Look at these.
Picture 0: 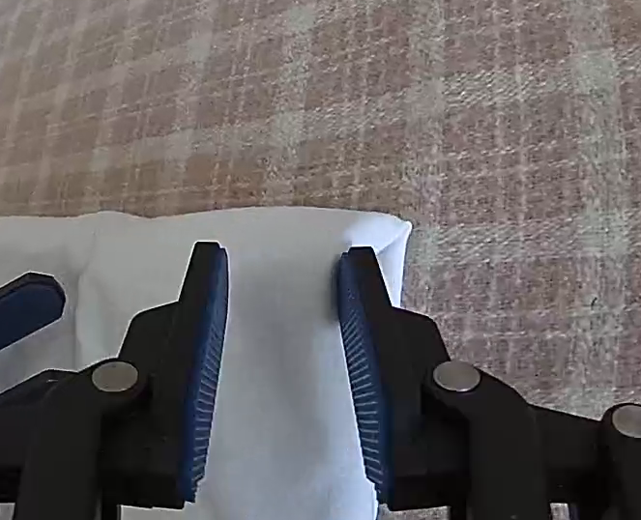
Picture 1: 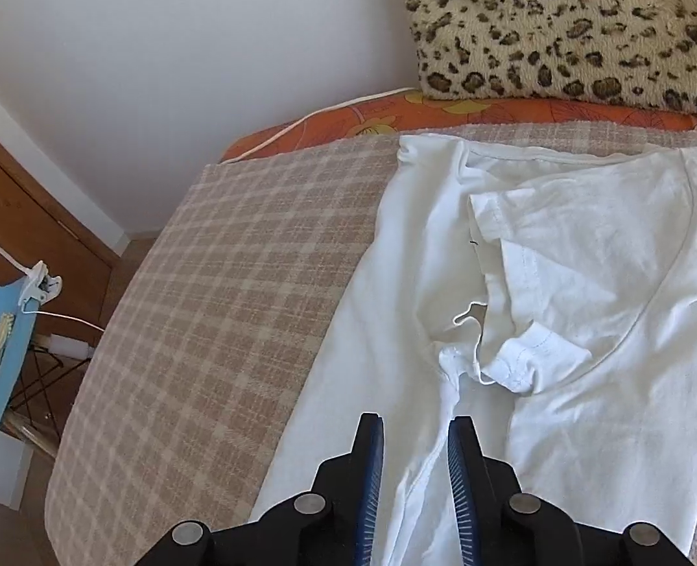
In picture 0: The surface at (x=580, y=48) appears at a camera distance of one hundred thirty-three millimetres.
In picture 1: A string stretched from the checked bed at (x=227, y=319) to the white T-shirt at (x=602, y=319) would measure two hundred sixty-five millimetres.
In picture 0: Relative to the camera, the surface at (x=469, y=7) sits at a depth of one hundred fifty-two millimetres.
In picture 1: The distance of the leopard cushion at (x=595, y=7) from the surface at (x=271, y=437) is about four hundred five millimetres.
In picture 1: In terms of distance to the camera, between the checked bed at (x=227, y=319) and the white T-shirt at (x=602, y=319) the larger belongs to the checked bed.
